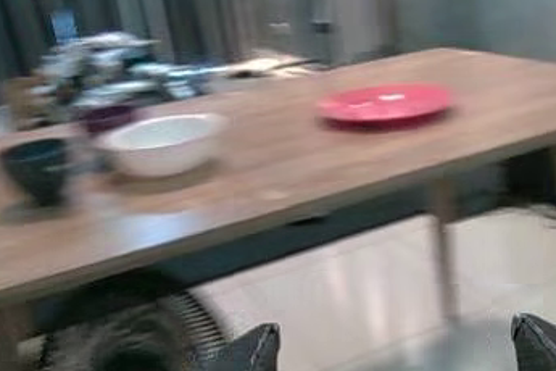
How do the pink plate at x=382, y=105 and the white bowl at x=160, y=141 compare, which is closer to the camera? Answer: white bowl
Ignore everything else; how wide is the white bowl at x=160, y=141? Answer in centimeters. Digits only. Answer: 14.3
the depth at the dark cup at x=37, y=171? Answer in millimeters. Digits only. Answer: 724
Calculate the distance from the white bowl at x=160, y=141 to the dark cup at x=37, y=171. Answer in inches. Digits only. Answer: 6.6
